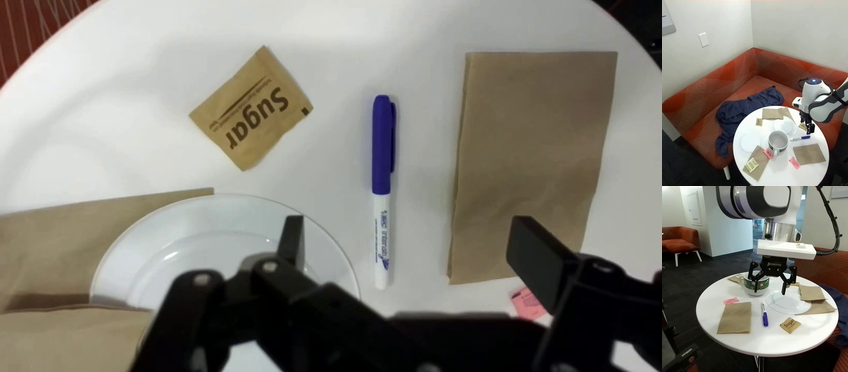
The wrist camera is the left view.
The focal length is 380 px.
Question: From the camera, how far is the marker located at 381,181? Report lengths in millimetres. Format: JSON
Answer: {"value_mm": 252}

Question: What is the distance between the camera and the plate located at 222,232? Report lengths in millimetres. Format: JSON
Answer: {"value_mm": 257}

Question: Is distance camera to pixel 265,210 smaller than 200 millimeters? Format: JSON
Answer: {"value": false}

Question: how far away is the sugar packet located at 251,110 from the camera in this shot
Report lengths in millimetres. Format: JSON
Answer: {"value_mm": 236}

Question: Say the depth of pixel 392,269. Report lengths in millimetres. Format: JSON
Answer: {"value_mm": 282}

